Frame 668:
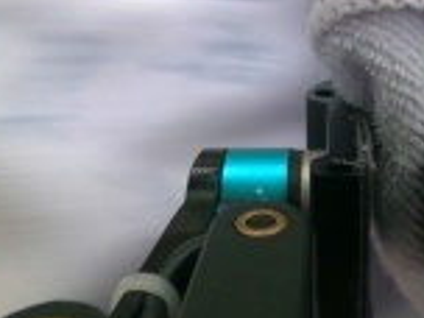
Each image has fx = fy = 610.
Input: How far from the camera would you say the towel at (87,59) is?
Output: Approximately 18.7 cm
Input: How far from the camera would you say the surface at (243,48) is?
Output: Approximately 18.8 cm
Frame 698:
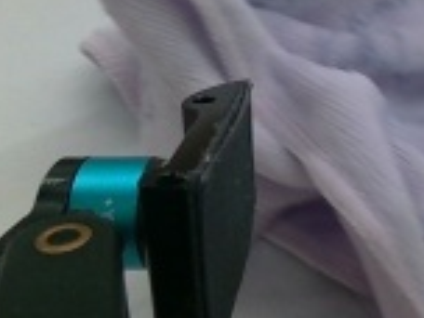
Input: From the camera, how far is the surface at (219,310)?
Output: Approximately 8.1 cm
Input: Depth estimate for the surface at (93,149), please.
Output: Approximately 21.0 cm
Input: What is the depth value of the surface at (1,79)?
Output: Approximately 23.3 cm
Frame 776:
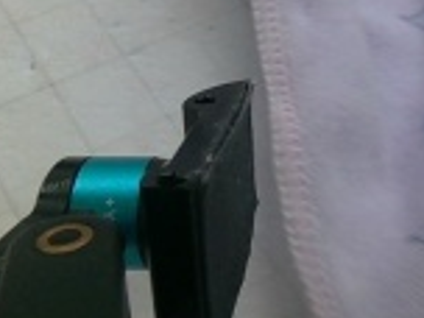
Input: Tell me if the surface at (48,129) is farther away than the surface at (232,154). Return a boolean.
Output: True
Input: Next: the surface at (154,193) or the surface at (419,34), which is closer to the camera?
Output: The surface at (154,193)
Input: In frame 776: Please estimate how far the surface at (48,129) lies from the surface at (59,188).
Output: Approximately 7.6 cm
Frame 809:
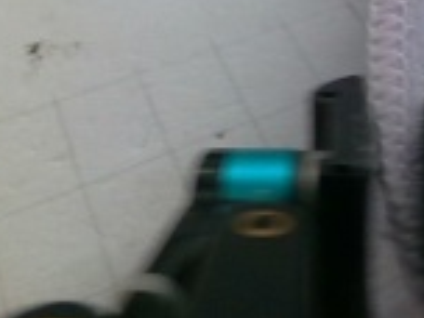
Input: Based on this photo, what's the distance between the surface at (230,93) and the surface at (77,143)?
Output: Approximately 3.6 cm
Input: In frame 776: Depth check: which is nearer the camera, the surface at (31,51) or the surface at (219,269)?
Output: The surface at (219,269)
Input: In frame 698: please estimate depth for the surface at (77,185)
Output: Approximately 8.3 cm
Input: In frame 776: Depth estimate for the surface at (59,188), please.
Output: Approximately 8.3 cm
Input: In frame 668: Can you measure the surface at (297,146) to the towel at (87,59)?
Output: Approximately 6.8 cm
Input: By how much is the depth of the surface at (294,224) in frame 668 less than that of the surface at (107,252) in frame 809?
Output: 5.9 cm
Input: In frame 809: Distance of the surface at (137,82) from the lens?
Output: Approximately 15.1 cm
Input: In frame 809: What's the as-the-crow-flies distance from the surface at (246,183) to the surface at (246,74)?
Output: Approximately 7.2 cm
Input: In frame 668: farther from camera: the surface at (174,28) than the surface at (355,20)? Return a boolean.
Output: True
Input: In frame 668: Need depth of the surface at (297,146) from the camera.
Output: Approximately 16.8 cm
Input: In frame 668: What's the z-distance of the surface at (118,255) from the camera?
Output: Approximately 15.4 cm
